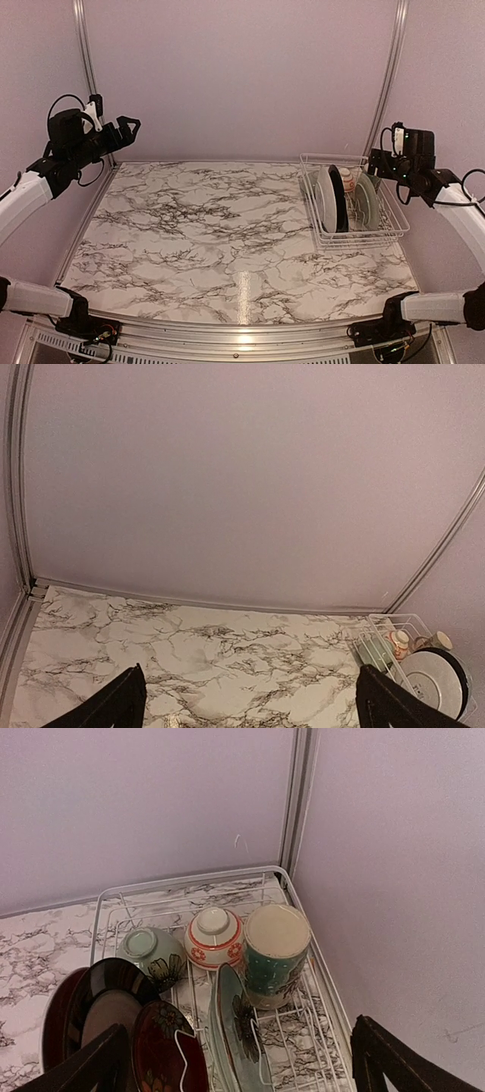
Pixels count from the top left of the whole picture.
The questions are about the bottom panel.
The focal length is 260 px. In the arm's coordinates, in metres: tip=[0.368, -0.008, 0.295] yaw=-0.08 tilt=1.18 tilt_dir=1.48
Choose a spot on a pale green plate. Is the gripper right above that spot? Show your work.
Pale green plate: at (235, 1028)
Spot straight below the gripper: (236, 1068)
Gap right in the image ≈ -0.001 m
Gap up in the image ≈ 0.036 m
Image right, in the arm's axes = (cos(yaw), sin(yaw)) = (cos(-0.08), sin(-0.08)) = (0.997, -0.080)
Image up, in the arm's axes = (-sin(yaw), cos(yaw)) = (0.080, 0.997)
Move = gap right * image right + gap up * image up = -0.001 * (0.997, -0.080) + 0.036 * (0.080, 0.997) = (0.002, 0.036) m
New position = tip + move = (0.368, -0.008) + (0.002, 0.036) = (0.370, 0.028) m
Distance to move = sqrt(0.002^2 + 0.036^2) = 0.036 m
Lined up (within 0.02 m)? 0.036 >= 0.02, so no
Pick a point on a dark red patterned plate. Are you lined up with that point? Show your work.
Dark red patterned plate: at (163, 1050)
Spot straight below the gripper: (236, 1068)
Gap right in the image ≈ -0.078 m
Gap up in the image ≈ 0.027 m
Image right, in the arm's axes = (cos(yaw), sin(yaw)) = (cos(-0.08), sin(-0.08)) = (0.997, -0.080)
Image up, in the arm's axes = (-sin(yaw), cos(yaw)) = (0.080, 0.997)
Move = gap right * image right + gap up * image up = -0.078 * (0.997, -0.080) + 0.027 * (0.080, 0.997) = (-0.076, 0.033) m
New position = tip + move = (0.368, -0.008) + (-0.076, 0.033) = (0.292, 0.025) m
Distance to move = sqrt((-0.076)^2 + 0.033^2) = 0.083 m
Lined up (within 0.02 m)? 0.083 >= 0.02, so no
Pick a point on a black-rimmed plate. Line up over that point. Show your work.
Black-rimmed plate: at (99, 997)
Spot straight below the gripper: (236, 1068)
Gap right in the image ≈ -0.120 m
Gap up in the image ≈ 0.052 m
Image right, in the arm's axes = (cos(yaw), sin(yaw)) = (cos(-0.08), sin(-0.08)) = (0.997, -0.080)
Image up, in the arm's axes = (-sin(yaw), cos(yaw)) = (0.080, 0.997)
Move = gap right * image right + gap up * image up = -0.120 * (0.997, -0.080) + 0.052 * (0.080, 0.997) = (-0.115, 0.061) m
New position = tip + move = (0.368, -0.008) + (-0.115, 0.061) = (0.253, 0.053) m
Distance to move = sqrt((-0.115)^2 + 0.061^2) = 0.130 m
Already lined up (within 0.02 m)? 0.130 >= 0.02, so no
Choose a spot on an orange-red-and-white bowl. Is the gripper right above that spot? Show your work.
Orange-red-and-white bowl: at (215, 937)
Spot straight below the gripper: (236, 1068)
Gap right in the image ≈ -0.029 m
Gap up in the image ≈ 0.200 m
Image right, in the arm's axes = (cos(yaw), sin(yaw)) = (cos(-0.08), sin(-0.08)) = (0.997, -0.080)
Image up, in the arm's axes = (-sin(yaw), cos(yaw)) = (0.080, 0.997)
Move = gap right * image right + gap up * image up = -0.029 * (0.997, -0.080) + 0.200 * (0.080, 0.997) = (-0.013, 0.202) m
New position = tip + move = (0.368, -0.008) + (-0.013, 0.202) = (0.355, 0.194) m
Distance to move = sqrt((-0.013)^2 + 0.202^2) = 0.202 m
Lined up (within 0.02 m)? 0.202 >= 0.02, so no
